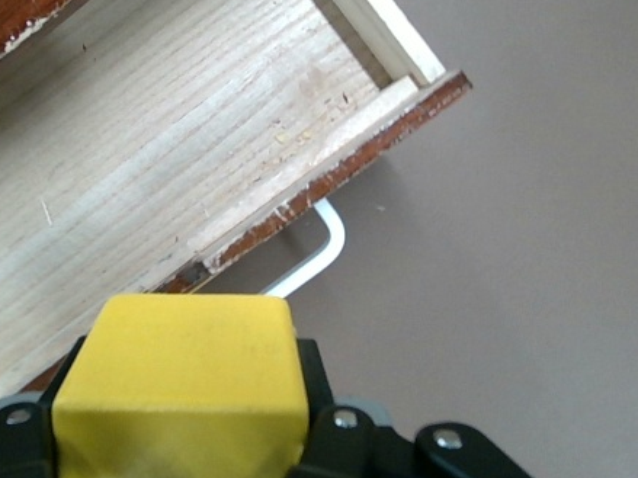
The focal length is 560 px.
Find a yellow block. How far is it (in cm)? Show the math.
Position in the image: (180, 406)
Edges: (54, 403), (305, 403)
Span in pixels = 305 - 54 = 251 px
Physical span ≈ 4.9 cm
Distance from the camera = focal length * physical span / span in pixels = 560 * 4.9 / 251 = 10.9 cm
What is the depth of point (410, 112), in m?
0.241
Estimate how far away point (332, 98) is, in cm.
31.0
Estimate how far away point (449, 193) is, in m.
0.425
